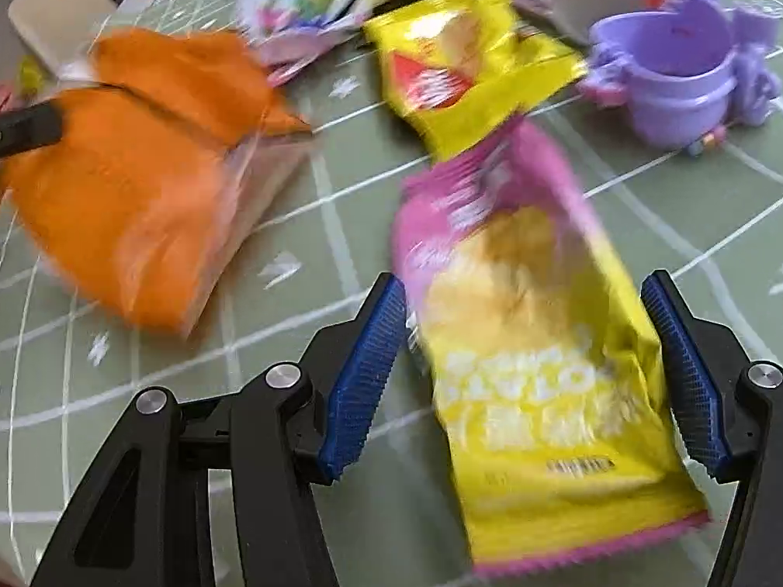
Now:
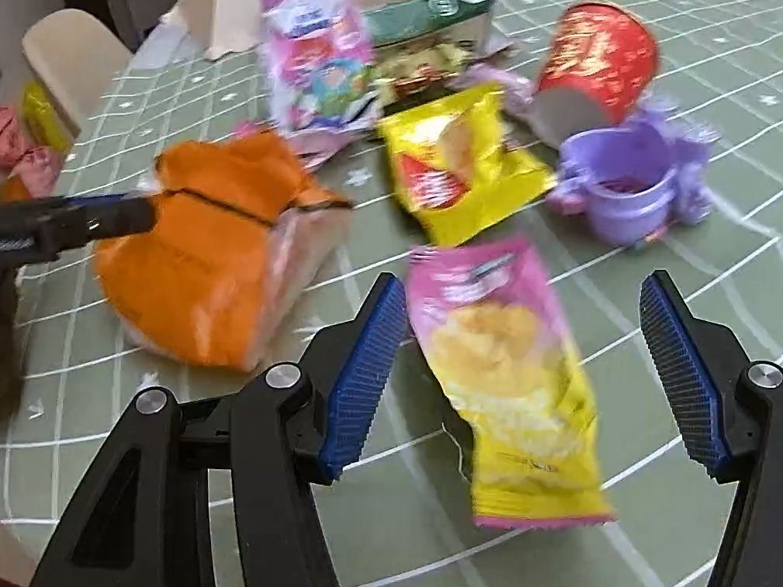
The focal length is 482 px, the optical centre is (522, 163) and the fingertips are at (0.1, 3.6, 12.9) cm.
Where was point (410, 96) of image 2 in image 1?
out of view
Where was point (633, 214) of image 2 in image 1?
[689, 104]
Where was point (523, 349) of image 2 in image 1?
[551, 272]
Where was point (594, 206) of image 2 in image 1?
[639, 96]
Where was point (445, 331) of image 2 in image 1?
[445, 278]
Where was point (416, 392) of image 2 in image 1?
[411, 374]
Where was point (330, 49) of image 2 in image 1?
out of view
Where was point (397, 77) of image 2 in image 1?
out of view
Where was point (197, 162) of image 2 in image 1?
[139, 56]
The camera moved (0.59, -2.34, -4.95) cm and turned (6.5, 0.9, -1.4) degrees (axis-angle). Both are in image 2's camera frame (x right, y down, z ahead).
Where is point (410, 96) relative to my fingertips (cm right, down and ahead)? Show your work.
In image 1: out of view, so can't triangulate
Depth by eye ≈ 32.5 cm
Right of the camera ≈ -7.8 cm
Down from the camera ≈ -4.6 cm
Offset = (right, down, depth) - fingertips = (-7.8, -4.6, 32.5) - (0.1, 3.6, 12.9) = (-7.9, -8.2, 19.6) cm
Between the fingers? no
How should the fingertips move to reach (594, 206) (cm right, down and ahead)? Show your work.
In image 1: (639, 96)
Lens distortion: small
With the camera's turn undone = (639, 96) rotated by (-6.5, -0.9, 1.4) degrees = (631, 154)
Parallax in y = 154 - 206 = -52 px
Pixels from centre = 154 - 163 = -9 px
Depth = (focal length × move down - pixels from centre × move ahead) / parallax = (482 × (-2.34) - (-9) × (-4.95)) / (-52) = (-1127.88 - 44.55) / (-52) = -1172.43 / (-52) = 22.5 cm
Right of the camera = (x - centre x) × depth / focal length = (594 - 522) × 22.5 / 482 = 3.4 cm
Down from the camera = (y - centre y) × depth / focal length = (206 - 163) × 22.5 / 482 = 2.0 cm
Offset = (right, down, depth) - fingertips = (3.4, 2.0, 22.5) - (0.1, 3.6, 12.9) = (3.3, -1.6, 9.6) cm
Between the fingers? no
